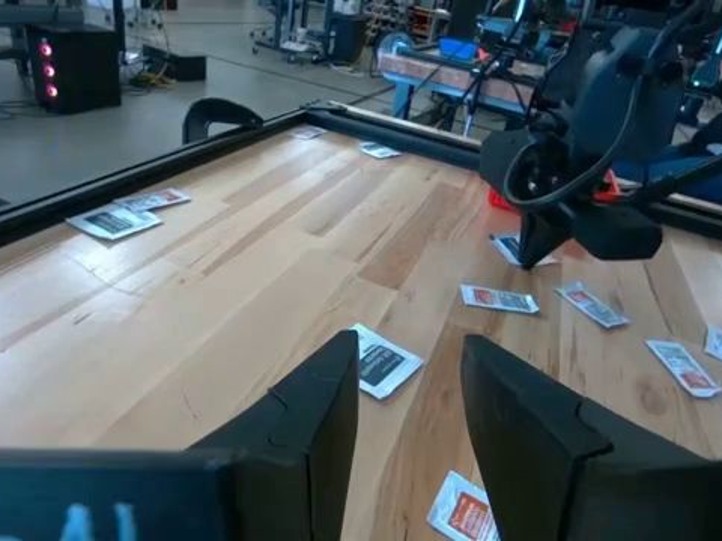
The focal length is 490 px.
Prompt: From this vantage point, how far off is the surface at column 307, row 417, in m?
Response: approximately 0.067m

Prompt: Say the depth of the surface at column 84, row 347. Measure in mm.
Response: approximately 300mm

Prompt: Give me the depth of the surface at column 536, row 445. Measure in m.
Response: approximately 0.070m

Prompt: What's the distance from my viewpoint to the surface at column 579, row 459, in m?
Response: approximately 0.059m

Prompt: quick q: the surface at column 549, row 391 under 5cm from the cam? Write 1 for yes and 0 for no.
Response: 0

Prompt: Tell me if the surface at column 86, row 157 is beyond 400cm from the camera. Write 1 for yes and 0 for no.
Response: 0

